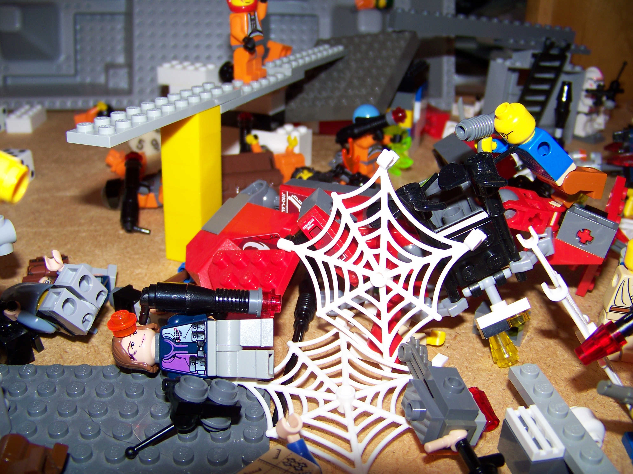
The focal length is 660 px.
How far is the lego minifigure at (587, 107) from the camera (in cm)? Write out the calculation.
Edges: (596, 66), (584, 139)
Physical span ~ 4.5 cm
Apparent span = sqrt((596 - 584)**2 + (139 - 66)**2) = 74 px
Distance from the camera = focal length * physical span / apparent span = 660 * 4.5 / 74 = 40.1 cm
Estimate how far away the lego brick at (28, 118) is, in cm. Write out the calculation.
Edges: (5, 119), (46, 119)
Physical span ~ 2.6 cm
Apparent span = 46 - 5 = 41 px
Distance from the camera = focal length * physical span / apparent span = 660 * 2.6 / 41 = 41.9 cm
